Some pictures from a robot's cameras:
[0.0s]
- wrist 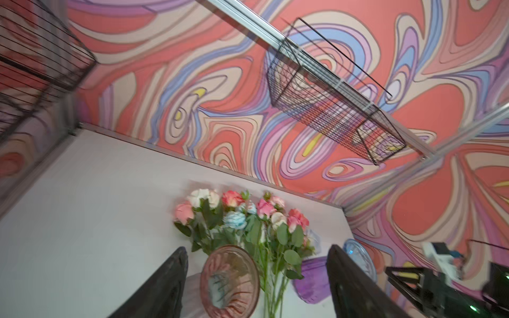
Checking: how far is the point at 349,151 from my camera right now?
about 72.7 centimeters

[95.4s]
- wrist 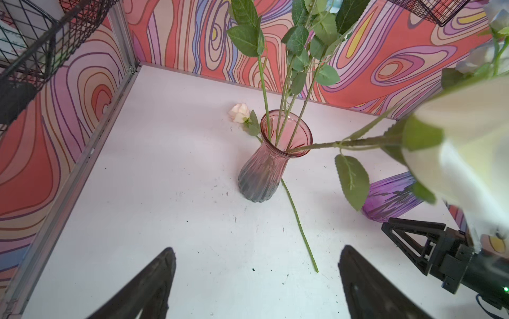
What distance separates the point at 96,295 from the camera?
about 30.2 centimeters

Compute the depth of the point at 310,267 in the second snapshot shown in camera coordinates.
about 41.7 centimeters

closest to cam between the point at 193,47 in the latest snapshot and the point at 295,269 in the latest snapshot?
the point at 295,269 in the latest snapshot

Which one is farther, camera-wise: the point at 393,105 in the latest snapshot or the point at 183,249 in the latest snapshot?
the point at 393,105 in the latest snapshot

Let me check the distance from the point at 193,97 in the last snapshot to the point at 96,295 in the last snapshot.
about 50.2 centimeters

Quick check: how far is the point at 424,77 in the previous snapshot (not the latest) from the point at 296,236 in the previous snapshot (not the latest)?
about 59.9 centimeters

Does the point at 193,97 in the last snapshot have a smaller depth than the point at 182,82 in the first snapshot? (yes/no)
no

